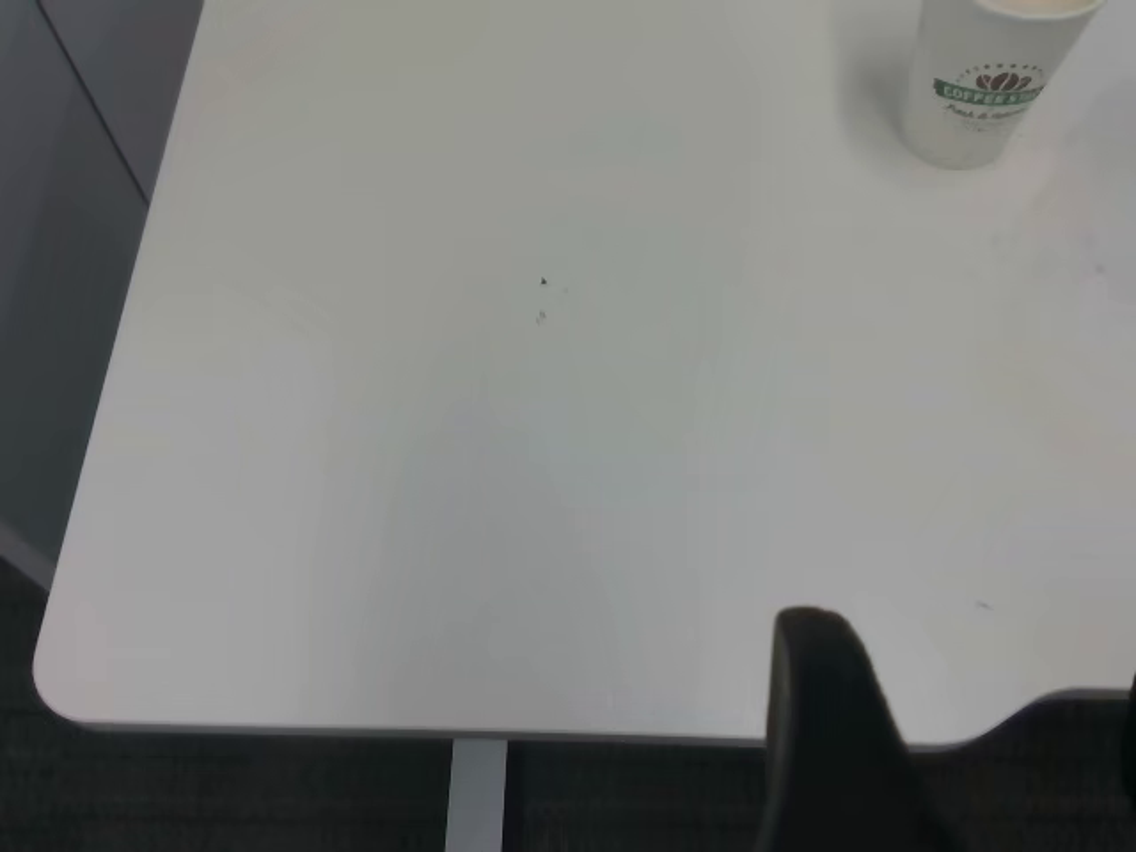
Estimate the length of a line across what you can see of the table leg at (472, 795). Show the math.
Physical size: about 5.6 cm
Edge pixels: (450, 794), (503, 797)
Apparent size = sqrt((503 - 450)^2 + (797 - 794)^2) = 53 px
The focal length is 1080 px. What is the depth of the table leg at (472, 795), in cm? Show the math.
Depth = focal length * physical size / apparent size = 1080 * 5.6 / 53 = 114.1 cm
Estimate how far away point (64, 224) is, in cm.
97.7
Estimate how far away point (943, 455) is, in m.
0.52
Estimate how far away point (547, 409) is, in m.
0.54
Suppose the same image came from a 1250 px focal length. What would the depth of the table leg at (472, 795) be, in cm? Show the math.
Depth = focal length * physical size / apparent size = 1250 * 5.6 / 53 = 132.1 cm
